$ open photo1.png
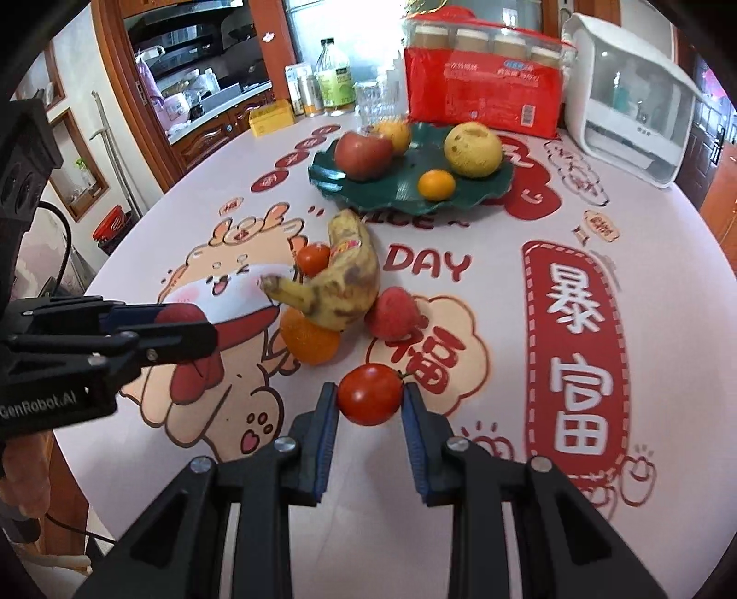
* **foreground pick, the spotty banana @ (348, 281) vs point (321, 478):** point (321, 478)
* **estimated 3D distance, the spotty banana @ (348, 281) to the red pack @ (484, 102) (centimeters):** 45.2
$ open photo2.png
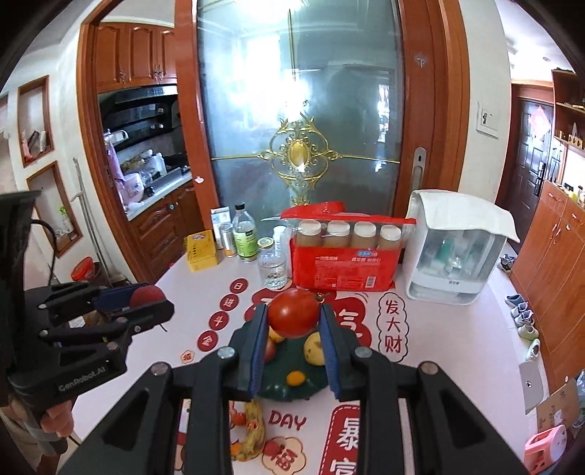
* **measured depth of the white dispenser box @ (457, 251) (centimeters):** 44.7
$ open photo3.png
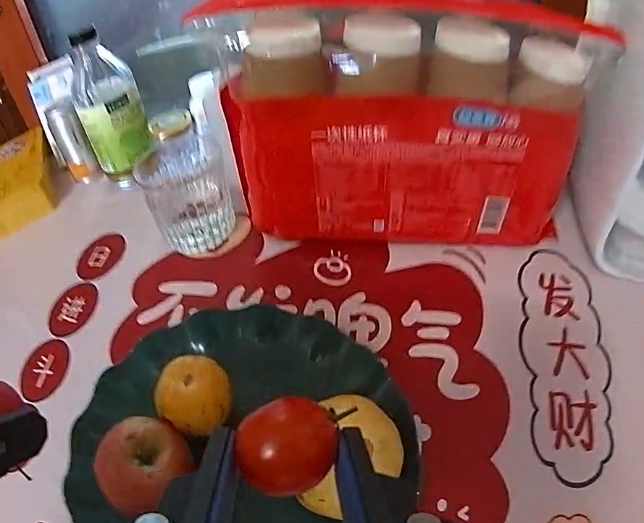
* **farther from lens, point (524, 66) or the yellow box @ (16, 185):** yellow box @ (16, 185)
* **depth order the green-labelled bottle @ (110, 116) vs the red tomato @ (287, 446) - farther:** green-labelled bottle
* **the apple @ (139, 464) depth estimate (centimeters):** 21.9
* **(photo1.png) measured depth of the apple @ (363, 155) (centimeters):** 26.1
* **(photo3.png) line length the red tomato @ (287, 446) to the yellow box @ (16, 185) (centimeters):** 52.7
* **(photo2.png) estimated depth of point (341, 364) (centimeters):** 7.4
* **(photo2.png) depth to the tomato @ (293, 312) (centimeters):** 10.5
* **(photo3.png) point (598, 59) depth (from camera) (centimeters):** 27.9
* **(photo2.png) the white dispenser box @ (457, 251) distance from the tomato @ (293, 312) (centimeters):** 53.3
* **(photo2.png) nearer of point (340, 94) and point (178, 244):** point (340, 94)
